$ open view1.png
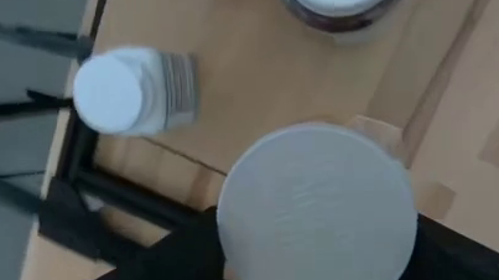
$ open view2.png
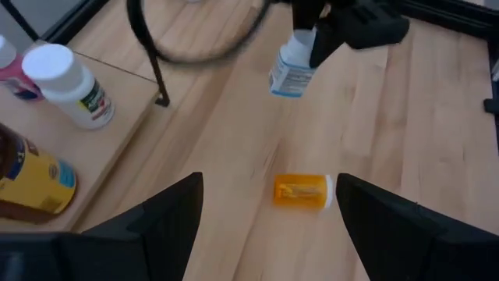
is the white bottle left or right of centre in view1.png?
left
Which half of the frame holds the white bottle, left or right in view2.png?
left
